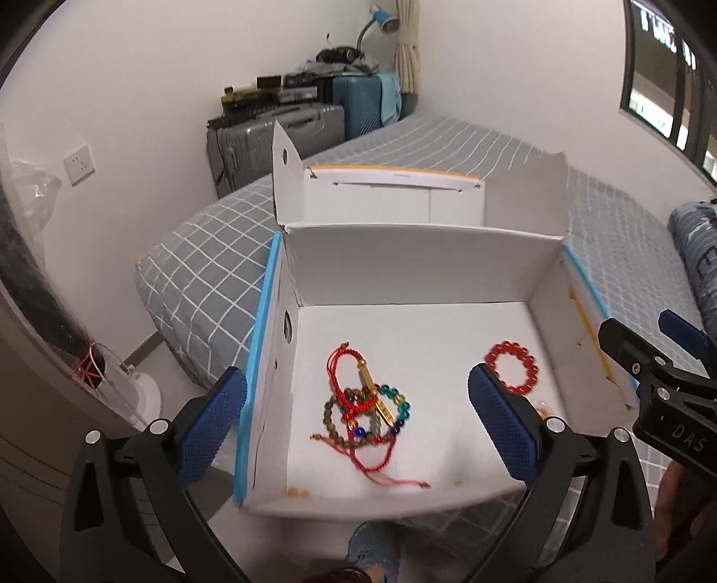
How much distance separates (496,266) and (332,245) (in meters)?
0.194

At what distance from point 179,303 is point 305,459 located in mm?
293

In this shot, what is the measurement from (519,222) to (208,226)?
1.764 feet

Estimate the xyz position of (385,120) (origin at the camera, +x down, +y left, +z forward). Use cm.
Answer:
(-75.7, -12.7, 102.7)

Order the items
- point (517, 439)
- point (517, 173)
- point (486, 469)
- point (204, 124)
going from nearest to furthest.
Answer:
1. point (517, 439)
2. point (486, 469)
3. point (517, 173)
4. point (204, 124)

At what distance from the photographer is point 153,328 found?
86.1cm

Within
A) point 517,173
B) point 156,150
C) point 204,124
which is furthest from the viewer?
point 204,124

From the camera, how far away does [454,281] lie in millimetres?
317

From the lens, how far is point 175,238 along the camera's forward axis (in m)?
0.443

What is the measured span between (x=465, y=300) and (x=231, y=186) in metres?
0.766

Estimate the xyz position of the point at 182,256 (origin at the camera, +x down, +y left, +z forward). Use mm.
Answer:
(-65, 297, 400)

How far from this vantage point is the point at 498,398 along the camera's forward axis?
82mm

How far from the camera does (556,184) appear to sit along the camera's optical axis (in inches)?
10.75

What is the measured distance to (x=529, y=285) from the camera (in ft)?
1.066

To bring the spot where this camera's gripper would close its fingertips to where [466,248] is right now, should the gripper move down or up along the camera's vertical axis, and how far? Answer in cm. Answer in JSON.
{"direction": "up", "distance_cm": 8.4}

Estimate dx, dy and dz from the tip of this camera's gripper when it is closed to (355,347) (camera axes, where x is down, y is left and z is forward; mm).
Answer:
(24, 1, 176)

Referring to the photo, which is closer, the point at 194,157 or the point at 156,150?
the point at 156,150

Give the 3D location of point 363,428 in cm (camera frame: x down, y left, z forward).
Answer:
(12.6, -0.7, 24.0)

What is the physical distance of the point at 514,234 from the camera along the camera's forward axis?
0.862 ft

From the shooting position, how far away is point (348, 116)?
889 mm

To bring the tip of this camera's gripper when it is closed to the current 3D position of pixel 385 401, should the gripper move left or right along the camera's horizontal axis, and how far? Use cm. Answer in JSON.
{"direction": "right", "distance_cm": 3.0}

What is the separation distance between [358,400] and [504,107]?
1318 millimetres

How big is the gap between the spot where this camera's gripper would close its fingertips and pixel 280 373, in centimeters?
12.6

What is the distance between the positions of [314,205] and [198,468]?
0.451 metres

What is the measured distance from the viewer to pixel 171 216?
75.6 cm

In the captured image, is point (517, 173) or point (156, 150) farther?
point (156, 150)
